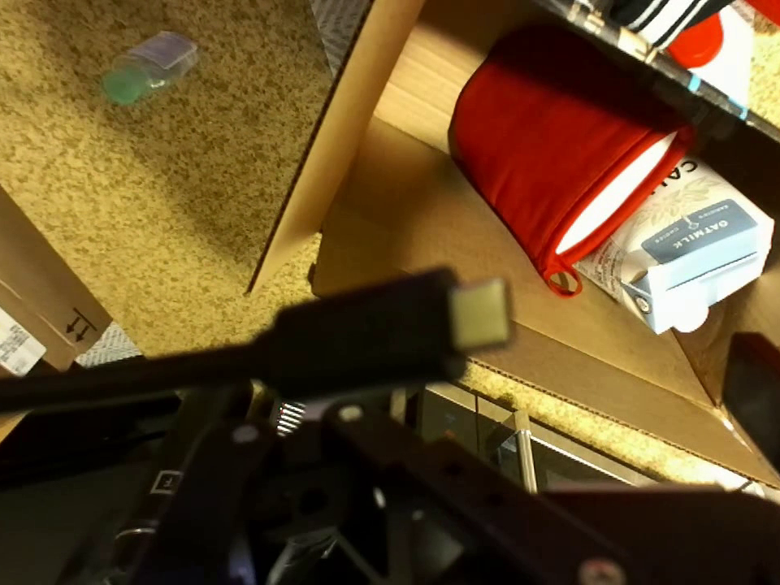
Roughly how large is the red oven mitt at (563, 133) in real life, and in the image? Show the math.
Physical size ≈ 14.2 cm
Edge pixels: (499, 217), (615, 66)
Size in the image = √((615 − 499)² + (217 − 66)²) = 190 px
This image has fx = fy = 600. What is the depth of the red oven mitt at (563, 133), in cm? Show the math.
Depth = focal length × physical size ÷ size in the image = 600 × 14.2 ÷ 190 = 44.8 cm
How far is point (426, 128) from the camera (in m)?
0.54
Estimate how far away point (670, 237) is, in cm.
41.7
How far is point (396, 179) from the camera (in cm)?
45.4
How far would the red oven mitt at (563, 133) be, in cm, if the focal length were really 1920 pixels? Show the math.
Depth = focal length × physical size ÷ size in the image = 1920 × 14.2 ÷ 190 = 143.5 cm
